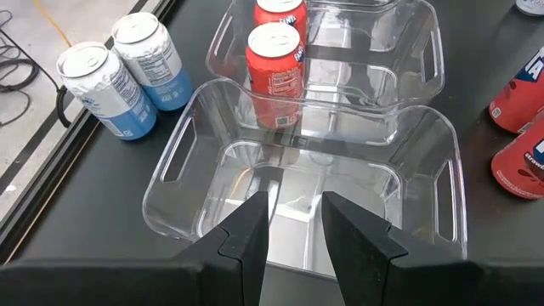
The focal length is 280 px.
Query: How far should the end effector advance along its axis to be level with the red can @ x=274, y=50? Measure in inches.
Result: 8.0
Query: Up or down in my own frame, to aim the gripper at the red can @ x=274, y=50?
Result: up
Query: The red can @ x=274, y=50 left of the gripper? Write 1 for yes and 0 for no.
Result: 1
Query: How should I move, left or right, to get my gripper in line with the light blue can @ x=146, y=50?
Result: left
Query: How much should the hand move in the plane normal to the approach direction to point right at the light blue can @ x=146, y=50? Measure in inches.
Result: left by 6.2, then up by 2.4
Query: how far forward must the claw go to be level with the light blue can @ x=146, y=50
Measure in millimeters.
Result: 240
